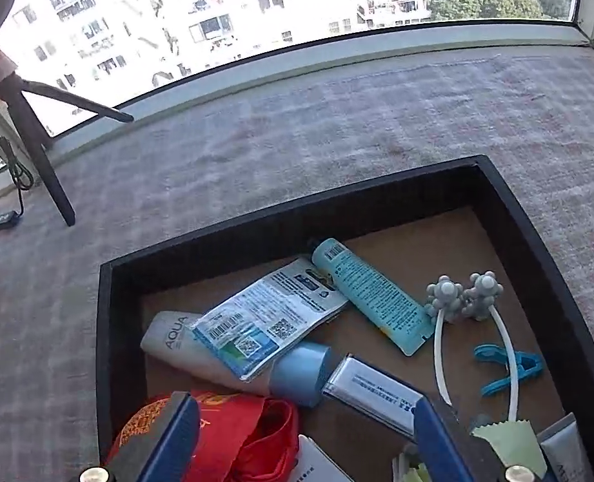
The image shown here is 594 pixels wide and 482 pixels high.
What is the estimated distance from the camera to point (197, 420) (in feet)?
0.35

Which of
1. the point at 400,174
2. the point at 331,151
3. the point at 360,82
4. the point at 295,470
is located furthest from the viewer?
the point at 360,82

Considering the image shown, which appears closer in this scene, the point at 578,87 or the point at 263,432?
the point at 263,432

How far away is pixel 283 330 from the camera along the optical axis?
24.6cm

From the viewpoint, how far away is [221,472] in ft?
0.51

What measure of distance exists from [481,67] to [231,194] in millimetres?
350

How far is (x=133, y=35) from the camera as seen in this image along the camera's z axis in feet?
1.38

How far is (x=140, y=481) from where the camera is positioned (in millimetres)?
68

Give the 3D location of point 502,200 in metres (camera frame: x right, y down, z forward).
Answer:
(0.145, -0.032, 0.257)

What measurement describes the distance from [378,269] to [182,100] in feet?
1.11

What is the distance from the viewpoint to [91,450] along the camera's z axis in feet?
0.82

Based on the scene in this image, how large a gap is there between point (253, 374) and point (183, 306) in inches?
4.38

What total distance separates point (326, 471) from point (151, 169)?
1.185 ft

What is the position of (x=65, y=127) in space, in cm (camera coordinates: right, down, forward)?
(-33.0, -17.3, 48.8)

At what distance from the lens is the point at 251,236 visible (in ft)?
0.97

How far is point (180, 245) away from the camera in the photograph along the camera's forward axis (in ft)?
0.95

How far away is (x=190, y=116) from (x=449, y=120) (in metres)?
0.30

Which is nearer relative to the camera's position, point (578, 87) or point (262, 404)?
point (262, 404)

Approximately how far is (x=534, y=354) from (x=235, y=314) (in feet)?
0.67

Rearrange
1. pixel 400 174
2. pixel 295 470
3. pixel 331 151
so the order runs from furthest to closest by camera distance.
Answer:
pixel 331 151 → pixel 400 174 → pixel 295 470

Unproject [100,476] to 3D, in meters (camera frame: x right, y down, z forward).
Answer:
(-0.043, 0.048, 0.066)

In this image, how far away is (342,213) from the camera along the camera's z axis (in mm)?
296

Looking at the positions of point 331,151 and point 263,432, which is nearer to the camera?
point 263,432
